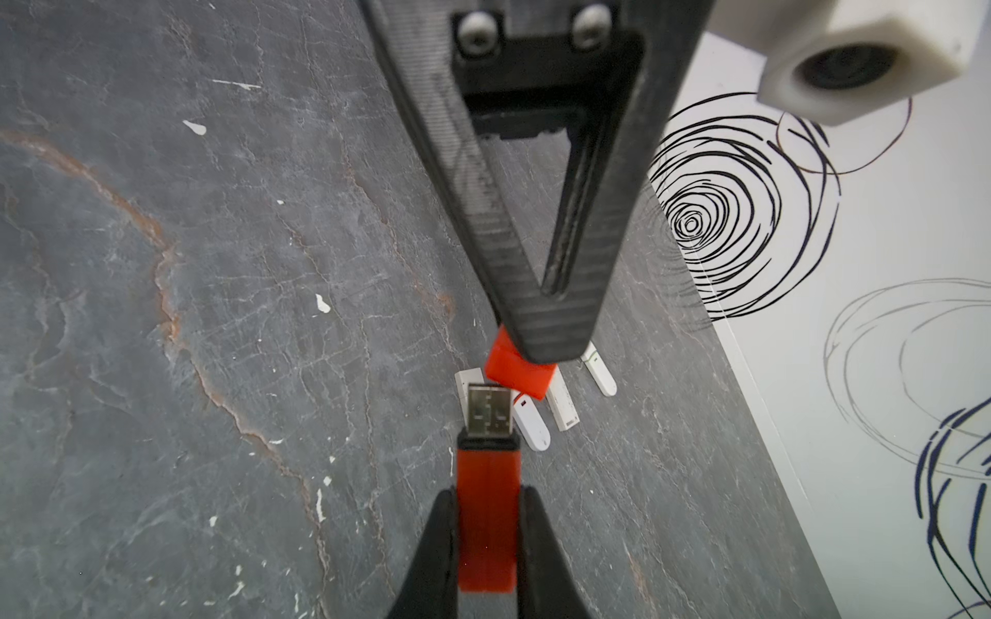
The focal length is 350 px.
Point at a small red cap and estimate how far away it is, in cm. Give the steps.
Position in the image: (528, 377)
Edges: (491, 350), (552, 377)
Size in pixels = sqrt((552 - 491)**2 + (377 - 350)**2) = 67 px
Real size ~ 1.7 cm
Depth = focal length * real size / size in pixels = 350 * 1.7 / 67 = 8.9 cm
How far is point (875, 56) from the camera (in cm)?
8.4
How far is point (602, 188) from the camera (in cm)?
7.5
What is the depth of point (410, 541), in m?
0.18
